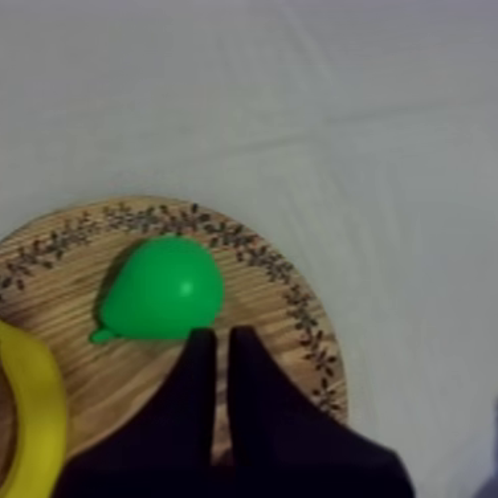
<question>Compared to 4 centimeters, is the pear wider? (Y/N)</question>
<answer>Y.</answer>
